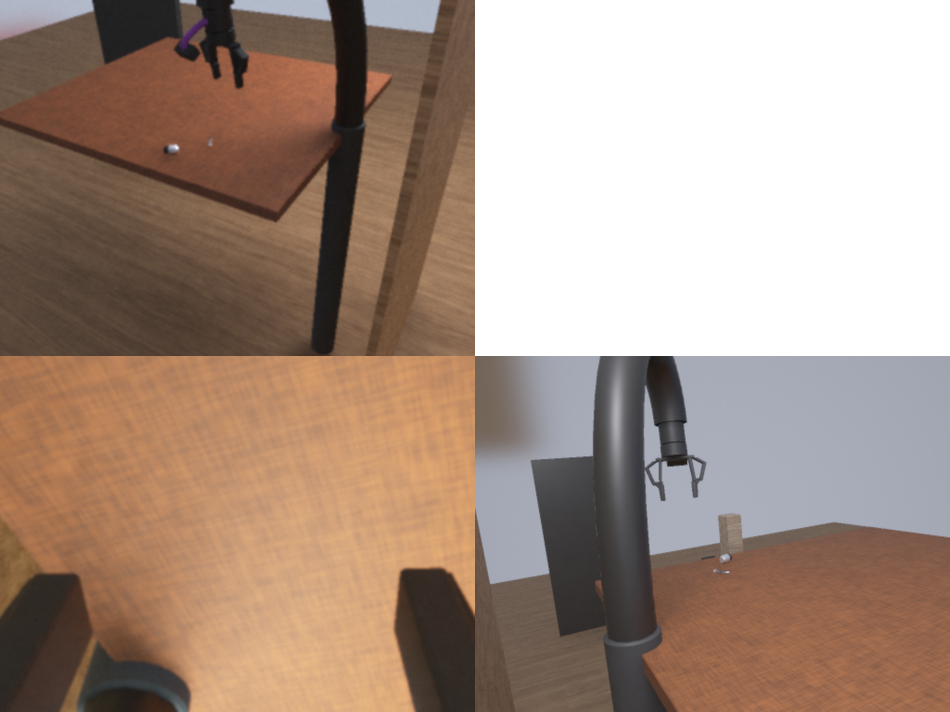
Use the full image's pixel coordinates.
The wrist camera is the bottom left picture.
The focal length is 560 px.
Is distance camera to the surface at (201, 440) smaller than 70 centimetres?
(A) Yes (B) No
(A)

